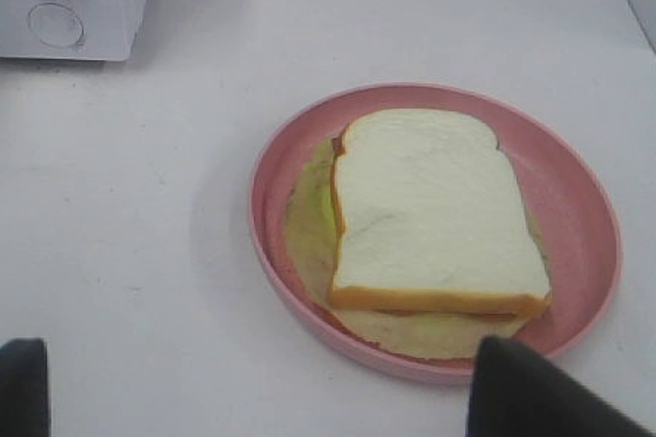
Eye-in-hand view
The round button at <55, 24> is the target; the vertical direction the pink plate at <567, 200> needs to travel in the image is up.
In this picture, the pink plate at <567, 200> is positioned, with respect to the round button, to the right.
